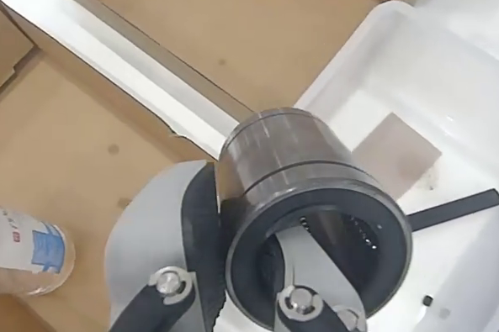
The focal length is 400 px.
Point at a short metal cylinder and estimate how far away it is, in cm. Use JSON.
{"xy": [287, 171], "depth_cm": 11.8}
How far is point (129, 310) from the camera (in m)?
0.091
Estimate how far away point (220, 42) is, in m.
0.422
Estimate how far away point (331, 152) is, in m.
0.127
